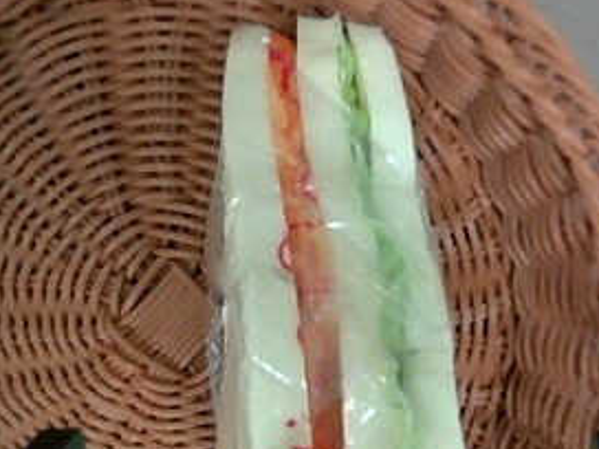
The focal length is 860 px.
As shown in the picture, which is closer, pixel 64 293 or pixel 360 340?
pixel 360 340

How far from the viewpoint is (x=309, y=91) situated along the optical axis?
9.08 inches

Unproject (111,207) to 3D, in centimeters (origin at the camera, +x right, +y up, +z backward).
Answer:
(-6.0, 0.6, -28.7)

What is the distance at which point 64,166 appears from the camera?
0.287 m

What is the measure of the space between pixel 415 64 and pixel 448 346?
0.095 meters

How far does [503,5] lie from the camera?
0.218m

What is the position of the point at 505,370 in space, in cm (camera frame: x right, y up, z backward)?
(6.9, -4.9, -28.1)

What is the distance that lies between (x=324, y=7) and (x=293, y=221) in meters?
0.080

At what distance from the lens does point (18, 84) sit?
285mm

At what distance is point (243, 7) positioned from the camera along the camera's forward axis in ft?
0.885

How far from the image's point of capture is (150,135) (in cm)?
28.1

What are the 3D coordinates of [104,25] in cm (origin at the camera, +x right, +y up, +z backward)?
(-6.1, 6.4, -27.7)

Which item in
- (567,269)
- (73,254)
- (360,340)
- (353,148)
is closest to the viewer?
(360,340)

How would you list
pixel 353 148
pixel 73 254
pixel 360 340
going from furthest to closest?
pixel 73 254
pixel 353 148
pixel 360 340

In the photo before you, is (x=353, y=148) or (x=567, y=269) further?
(x=567, y=269)

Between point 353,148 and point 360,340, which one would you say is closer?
point 360,340

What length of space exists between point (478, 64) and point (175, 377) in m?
0.145

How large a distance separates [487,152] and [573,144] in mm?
41

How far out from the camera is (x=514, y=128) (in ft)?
0.784

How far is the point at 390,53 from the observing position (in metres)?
0.242

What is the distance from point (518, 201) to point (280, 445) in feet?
0.350

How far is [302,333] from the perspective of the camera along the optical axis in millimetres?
204
